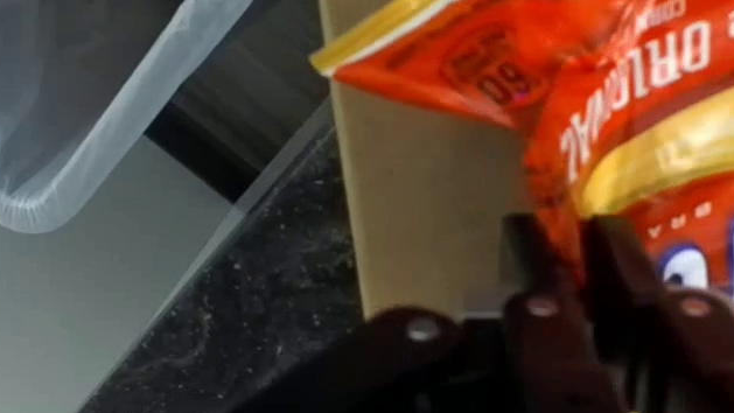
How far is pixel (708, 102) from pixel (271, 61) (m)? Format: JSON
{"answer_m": 1.034}
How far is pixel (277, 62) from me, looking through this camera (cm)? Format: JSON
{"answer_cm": 115.8}
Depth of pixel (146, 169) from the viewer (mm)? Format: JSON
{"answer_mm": 1082}
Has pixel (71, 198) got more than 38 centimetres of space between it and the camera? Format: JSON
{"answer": true}
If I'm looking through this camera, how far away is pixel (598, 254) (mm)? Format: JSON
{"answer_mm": 158}
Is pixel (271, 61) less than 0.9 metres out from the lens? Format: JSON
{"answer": false}
